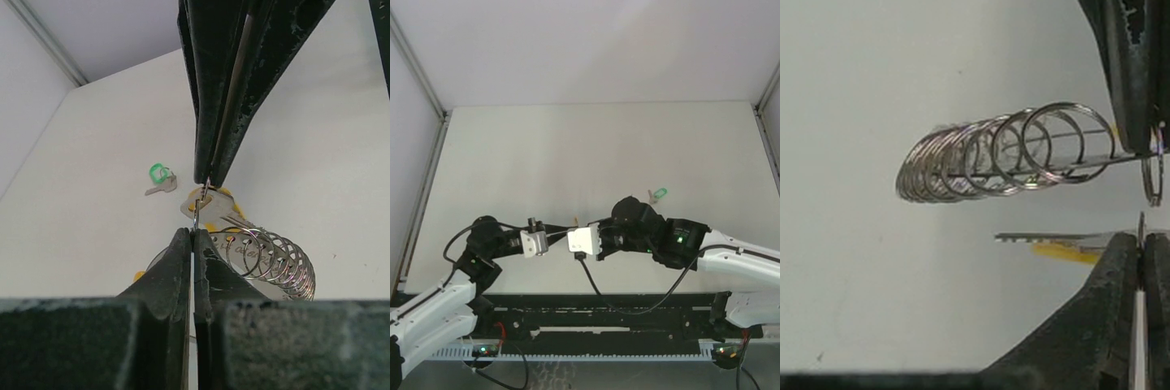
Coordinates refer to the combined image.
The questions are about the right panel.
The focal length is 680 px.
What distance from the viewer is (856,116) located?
324 mm

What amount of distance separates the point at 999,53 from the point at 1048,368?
0.926 ft

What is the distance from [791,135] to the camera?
1.035ft

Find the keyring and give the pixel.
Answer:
(1153,186)

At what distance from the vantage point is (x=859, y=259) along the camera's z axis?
1.072 feet

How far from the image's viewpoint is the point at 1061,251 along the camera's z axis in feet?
1.167

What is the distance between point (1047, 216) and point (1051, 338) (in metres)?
0.270

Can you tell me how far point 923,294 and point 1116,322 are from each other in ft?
0.814

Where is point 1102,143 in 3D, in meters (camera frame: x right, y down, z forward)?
(0.032, -0.013, 0.169)

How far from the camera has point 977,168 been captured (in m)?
0.180

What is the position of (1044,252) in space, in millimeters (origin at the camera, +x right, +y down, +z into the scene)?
(37, 30, 358)

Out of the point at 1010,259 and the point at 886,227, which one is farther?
the point at 1010,259

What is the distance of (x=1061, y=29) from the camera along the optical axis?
35.9 centimetres

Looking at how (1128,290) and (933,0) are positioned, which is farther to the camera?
(933,0)

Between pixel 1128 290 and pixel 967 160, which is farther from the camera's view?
pixel 967 160

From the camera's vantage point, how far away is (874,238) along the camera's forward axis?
329mm

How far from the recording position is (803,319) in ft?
1.050

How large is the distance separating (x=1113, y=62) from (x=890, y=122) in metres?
0.201
